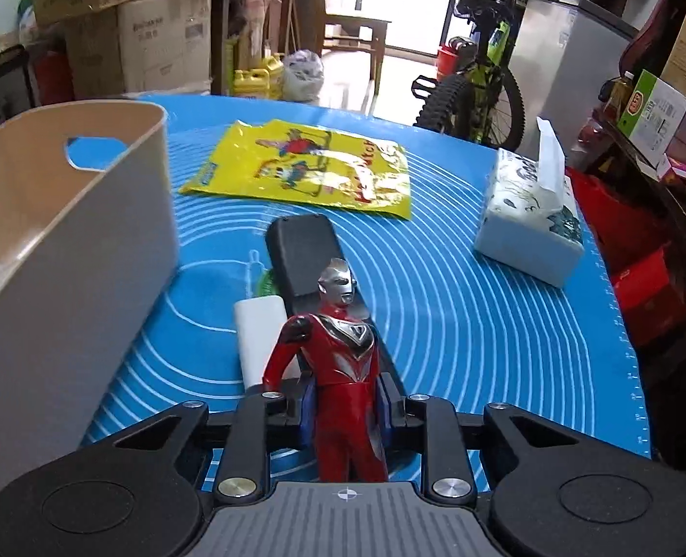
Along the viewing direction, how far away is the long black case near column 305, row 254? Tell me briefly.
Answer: Looks like 230 mm.
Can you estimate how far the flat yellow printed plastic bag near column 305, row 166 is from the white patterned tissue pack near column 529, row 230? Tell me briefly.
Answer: It's about 220 mm.
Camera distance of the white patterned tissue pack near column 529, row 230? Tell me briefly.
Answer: Depth: 266 mm.
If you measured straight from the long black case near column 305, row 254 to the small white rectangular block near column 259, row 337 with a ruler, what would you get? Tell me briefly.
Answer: It's about 73 mm.
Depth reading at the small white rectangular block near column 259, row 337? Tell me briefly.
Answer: That's 175 mm.
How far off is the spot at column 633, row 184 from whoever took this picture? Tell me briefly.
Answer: The camera is 855 mm from the spot at column 633, row 184.
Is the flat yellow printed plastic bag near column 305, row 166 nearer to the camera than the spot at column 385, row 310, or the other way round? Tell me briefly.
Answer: The spot at column 385, row 310.
